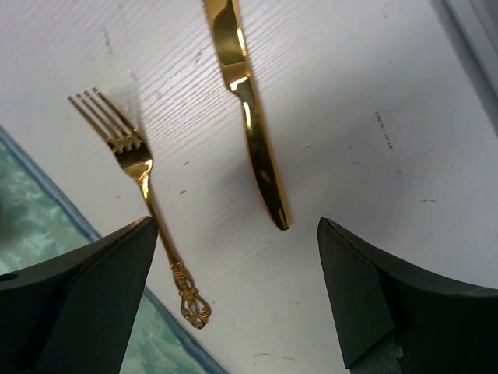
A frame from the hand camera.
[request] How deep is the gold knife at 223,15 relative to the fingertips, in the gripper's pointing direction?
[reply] About 0.113 m.
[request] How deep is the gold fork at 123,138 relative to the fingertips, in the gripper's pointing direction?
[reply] About 0.080 m.
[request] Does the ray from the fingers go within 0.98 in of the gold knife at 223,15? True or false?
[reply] False.
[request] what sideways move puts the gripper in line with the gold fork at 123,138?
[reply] Left by 0.082 m.
